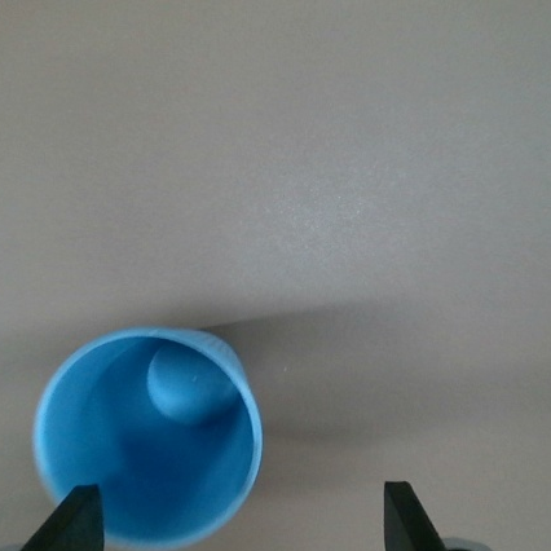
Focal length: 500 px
remaining TCP advance to the blue cup at pixel x=148, y=414?
11.2 cm
teleop check: sideways distance from claw to the blue cup at pixel x=148, y=414?
left 5.9 cm
